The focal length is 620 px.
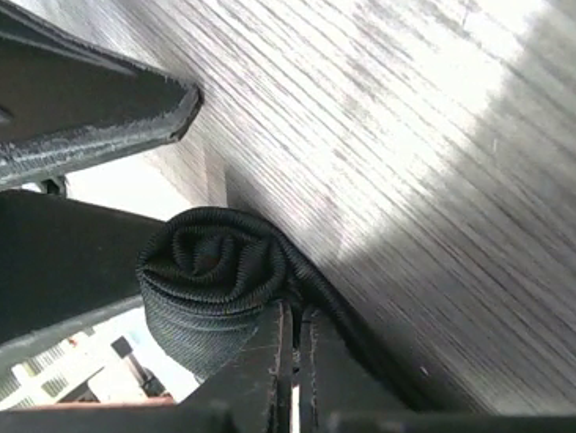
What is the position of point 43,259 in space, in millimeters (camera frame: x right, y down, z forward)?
(-70, 12, 180)

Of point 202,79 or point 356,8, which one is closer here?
point 356,8

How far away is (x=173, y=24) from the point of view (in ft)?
0.406

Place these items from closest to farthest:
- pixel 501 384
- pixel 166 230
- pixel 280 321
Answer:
pixel 501 384, pixel 280 321, pixel 166 230

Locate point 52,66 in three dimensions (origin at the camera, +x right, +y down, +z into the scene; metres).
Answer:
(-0.048, -0.031, 0.130)

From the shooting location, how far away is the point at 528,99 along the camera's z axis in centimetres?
6.4

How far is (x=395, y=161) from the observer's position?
0.294 feet

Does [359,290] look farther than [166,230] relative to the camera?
No

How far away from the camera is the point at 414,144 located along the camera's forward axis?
0.083 meters

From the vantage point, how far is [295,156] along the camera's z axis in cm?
11.5

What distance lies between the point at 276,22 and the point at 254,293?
0.064 meters

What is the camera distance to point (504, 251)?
8.1 cm

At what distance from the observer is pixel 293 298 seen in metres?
0.142

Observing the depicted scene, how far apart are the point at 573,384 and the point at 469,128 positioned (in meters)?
0.042

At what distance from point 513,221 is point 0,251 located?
6.05 inches

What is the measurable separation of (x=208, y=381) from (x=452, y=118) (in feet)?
0.175

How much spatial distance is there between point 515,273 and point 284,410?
36mm

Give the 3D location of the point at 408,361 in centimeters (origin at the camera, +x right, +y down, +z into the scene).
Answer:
(2.6, 3.1, 13.0)

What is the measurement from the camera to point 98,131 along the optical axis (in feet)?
0.399

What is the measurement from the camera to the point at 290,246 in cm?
14.2

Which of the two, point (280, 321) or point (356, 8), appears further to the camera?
point (280, 321)

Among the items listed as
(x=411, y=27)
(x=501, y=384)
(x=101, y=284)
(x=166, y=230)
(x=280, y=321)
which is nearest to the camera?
(x=411, y=27)
